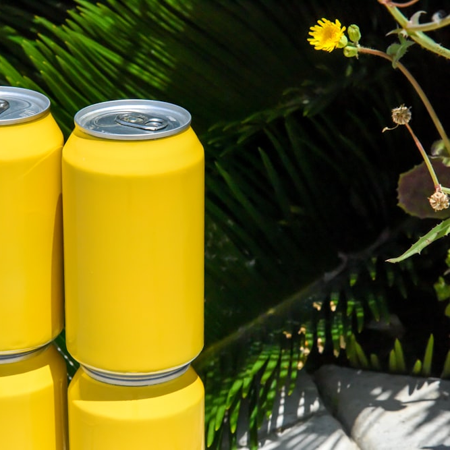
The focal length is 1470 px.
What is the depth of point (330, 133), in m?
0.901
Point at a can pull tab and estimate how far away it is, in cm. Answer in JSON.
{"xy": [141, 121], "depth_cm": 67.6}
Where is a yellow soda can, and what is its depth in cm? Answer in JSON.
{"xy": [133, 237], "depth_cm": 65.8}
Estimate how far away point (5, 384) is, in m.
0.703
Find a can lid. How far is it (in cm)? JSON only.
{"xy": [133, 119], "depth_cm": 67.9}
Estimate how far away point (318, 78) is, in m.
0.842
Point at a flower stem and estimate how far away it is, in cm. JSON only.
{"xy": [425, 158], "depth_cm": 67.4}
